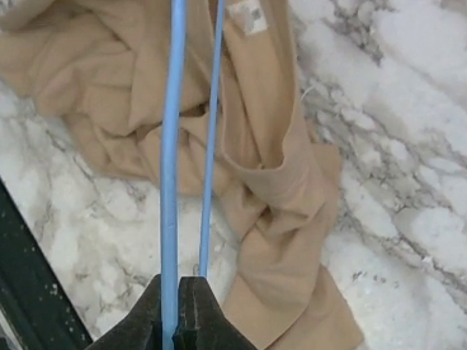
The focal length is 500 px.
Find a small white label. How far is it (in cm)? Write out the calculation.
Location: (248, 15)
Endpoints: (242, 2), (255, 34)
Size in the image = √((255 − 242)² + (34 − 2)²) = 35 px
Actual size ≈ 2.5 cm
Distance from the camera = focal length × actual size ÷ size in the image = 500 × 2.5 ÷ 35 = 35.7 cm
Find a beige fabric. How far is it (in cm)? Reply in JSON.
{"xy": [81, 46], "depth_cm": 47.6}
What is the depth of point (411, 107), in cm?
47.1
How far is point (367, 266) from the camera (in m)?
0.47
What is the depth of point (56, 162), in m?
0.51
